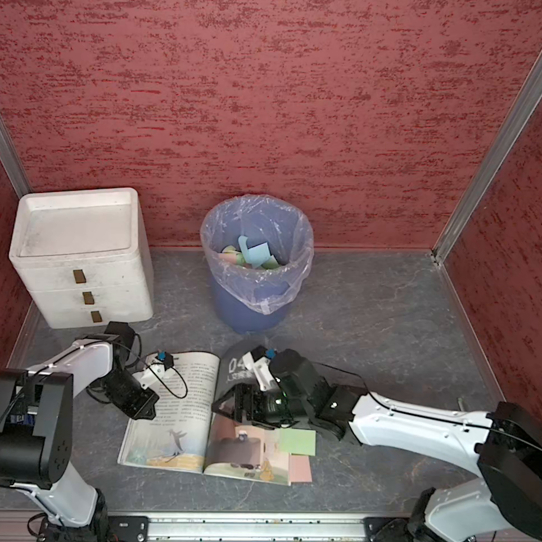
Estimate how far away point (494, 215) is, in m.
1.04
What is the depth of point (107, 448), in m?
0.86
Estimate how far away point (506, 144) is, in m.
0.97
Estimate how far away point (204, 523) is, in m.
0.78
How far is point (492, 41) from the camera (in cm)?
82.3
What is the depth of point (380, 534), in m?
0.75
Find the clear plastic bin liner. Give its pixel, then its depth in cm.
(278, 226), 99.2 cm
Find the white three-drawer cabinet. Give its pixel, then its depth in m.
(85, 255), 0.876 m
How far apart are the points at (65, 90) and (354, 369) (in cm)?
92.3
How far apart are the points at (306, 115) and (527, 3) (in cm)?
44.6
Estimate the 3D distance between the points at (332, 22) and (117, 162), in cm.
57.5
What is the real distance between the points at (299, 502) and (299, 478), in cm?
4.4
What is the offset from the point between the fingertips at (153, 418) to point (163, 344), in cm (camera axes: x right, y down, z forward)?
0.0, -14.4, 13.2
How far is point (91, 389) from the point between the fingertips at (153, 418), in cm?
19.9
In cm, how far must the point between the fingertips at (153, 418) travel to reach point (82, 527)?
28.3
